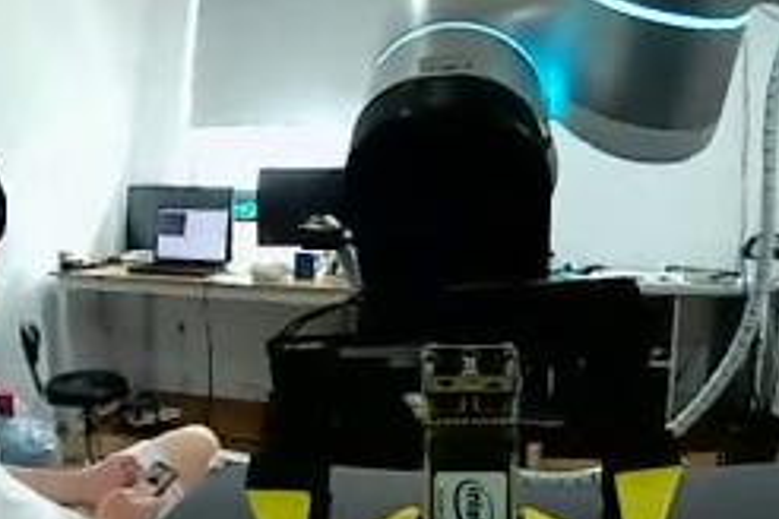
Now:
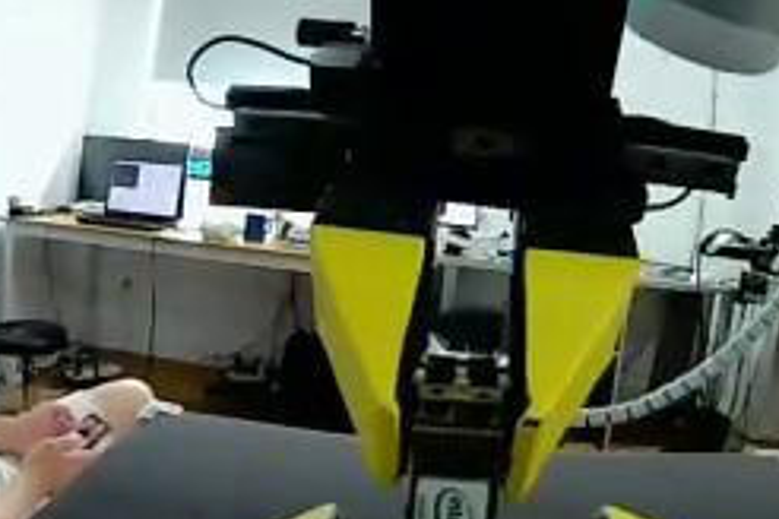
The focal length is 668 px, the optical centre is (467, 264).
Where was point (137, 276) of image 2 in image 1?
[191, 321]
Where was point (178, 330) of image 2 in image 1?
[236, 370]
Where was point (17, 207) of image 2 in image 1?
[67, 261]
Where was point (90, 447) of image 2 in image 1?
[159, 494]
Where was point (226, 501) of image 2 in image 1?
out of view
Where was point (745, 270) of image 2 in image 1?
out of view
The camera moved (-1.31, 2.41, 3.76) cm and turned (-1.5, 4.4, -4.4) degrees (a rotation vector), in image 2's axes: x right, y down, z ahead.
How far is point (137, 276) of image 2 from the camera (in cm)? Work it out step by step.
In image 1: (191, 321)
Lens distortion: too large to triangulate
Depth ≈ 277.9 cm
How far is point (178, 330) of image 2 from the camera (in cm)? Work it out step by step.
In image 1: (236, 370)
Lens distortion: too large to triangulate
Depth ≈ 282.1 cm
